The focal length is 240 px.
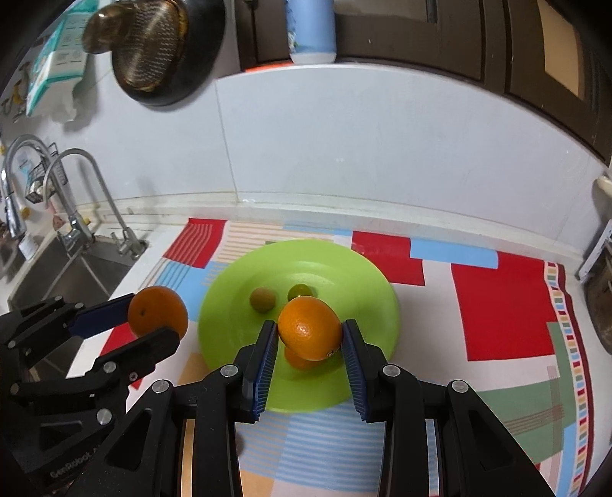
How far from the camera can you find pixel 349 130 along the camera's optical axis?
252mm

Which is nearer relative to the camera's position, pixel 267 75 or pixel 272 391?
pixel 272 391

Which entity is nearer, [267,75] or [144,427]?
[144,427]

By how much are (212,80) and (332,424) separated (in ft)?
1.372

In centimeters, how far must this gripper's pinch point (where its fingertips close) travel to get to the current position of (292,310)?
2.2

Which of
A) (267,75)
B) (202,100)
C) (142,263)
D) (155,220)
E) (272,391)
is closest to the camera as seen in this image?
(272,391)

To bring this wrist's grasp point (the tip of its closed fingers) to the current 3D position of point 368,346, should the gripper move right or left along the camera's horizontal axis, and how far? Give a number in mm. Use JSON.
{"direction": "right", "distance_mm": 24}

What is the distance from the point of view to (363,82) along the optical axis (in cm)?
20.4

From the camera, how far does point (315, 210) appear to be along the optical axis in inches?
13.20

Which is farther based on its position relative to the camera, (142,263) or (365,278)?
(142,263)

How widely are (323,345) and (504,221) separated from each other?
35.6 cm

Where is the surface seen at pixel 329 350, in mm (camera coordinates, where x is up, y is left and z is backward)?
(-42, -10, -109)

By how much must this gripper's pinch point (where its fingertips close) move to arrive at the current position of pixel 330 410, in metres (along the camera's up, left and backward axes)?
(-0.098, -0.018, -0.055)

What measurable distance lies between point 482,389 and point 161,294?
0.301 meters

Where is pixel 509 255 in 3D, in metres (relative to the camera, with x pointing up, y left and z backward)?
(0.013, -0.327, -0.282)

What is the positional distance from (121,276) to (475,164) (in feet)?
1.990

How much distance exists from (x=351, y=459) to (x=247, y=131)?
0.390 metres

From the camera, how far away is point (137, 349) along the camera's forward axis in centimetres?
8.7

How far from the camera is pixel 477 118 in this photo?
0.621ft

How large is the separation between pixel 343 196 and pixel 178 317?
269mm

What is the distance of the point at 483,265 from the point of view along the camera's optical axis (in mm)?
285

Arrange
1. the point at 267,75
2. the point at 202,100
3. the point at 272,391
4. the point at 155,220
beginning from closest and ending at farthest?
1. the point at 272,391
2. the point at 267,75
3. the point at 202,100
4. the point at 155,220

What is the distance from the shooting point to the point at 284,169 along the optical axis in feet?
1.023

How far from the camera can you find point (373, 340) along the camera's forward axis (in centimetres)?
21.9

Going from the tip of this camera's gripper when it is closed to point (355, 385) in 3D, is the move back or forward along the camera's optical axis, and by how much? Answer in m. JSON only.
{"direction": "back", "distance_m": 0.048}

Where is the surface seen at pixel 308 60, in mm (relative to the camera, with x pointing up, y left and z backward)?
(243, 2, -204)

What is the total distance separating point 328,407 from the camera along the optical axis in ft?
0.562
